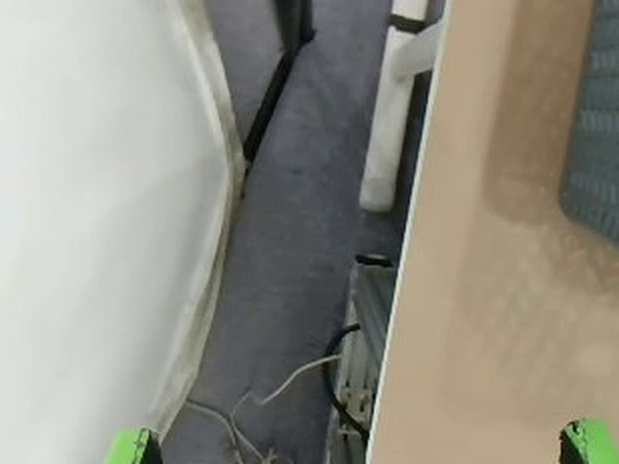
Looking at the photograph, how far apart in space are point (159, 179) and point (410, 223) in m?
0.48

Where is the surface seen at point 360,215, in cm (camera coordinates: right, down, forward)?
(9.2, -2.9, 131.8)

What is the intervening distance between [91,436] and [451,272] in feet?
1.55

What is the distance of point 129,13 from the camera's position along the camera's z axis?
0.83 meters

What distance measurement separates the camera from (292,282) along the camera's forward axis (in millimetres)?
1340

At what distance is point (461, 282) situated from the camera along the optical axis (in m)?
0.43

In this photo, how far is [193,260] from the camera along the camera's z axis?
3.810 ft

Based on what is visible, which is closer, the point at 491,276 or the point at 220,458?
the point at 491,276

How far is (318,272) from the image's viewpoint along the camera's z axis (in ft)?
4.38

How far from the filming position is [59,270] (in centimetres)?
56.2

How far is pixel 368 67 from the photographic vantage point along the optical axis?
1.27 m

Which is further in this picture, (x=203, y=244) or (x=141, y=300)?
(x=203, y=244)

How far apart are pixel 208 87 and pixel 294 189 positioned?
243 mm

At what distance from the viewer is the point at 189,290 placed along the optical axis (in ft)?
3.97

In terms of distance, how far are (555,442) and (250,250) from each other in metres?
0.93

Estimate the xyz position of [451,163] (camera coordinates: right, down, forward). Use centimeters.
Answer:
(8.1, -4.0, 41.3)

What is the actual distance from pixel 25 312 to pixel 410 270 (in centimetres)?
28.2

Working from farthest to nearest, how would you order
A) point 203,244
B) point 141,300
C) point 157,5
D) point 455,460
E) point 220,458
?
point 220,458
point 203,244
point 157,5
point 141,300
point 455,460

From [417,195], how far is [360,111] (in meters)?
0.89

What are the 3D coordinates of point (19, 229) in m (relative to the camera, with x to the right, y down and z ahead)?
(-0.206, -0.002, 0.490)

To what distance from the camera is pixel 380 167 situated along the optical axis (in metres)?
1.27

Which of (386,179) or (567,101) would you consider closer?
(567,101)

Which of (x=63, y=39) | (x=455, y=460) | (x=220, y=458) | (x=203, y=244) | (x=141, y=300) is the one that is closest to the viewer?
(x=455, y=460)
